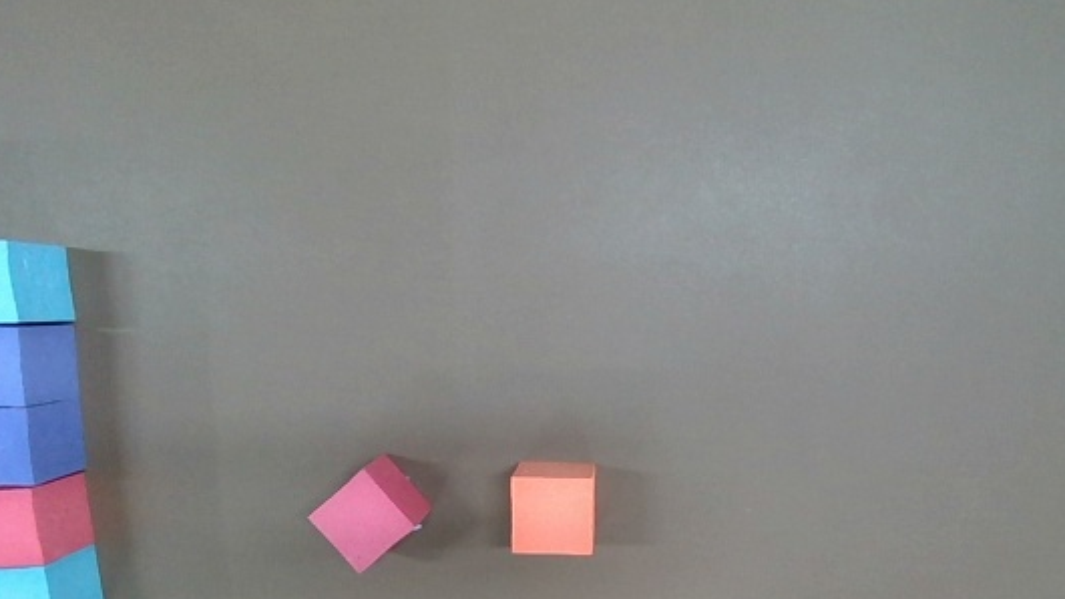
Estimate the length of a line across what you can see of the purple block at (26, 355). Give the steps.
True size ≈ 5.9 cm
Edge pixels: (26, 326), (26, 405)
Apparent size = 405 - 326 = 79 px
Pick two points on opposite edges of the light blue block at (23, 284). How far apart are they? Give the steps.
True size ≈ 5.8 cm
Edge pixels: (23, 244), (23, 322)
Apparent size = 322 - 244 = 78 px
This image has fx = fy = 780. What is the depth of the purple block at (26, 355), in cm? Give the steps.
Distance from the camera = focal length * true size / apparent size = 780 * 5.9 / 79 = 58.3 cm
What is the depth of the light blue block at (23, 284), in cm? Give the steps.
Distance from the camera = focal length * true size / apparent size = 780 * 5.8 / 78 = 58.0 cm
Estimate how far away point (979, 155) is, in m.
0.602
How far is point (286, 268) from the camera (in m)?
0.618
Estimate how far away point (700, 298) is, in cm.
62.0
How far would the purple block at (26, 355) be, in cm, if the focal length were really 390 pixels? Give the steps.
Distance from the camera = focal length * true size / apparent size = 390 * 5.9 / 79 = 29.1 cm
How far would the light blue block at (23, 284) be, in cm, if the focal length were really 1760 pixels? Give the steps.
Distance from the camera = focal length * true size / apparent size = 1760 * 5.8 / 78 = 130.9 cm
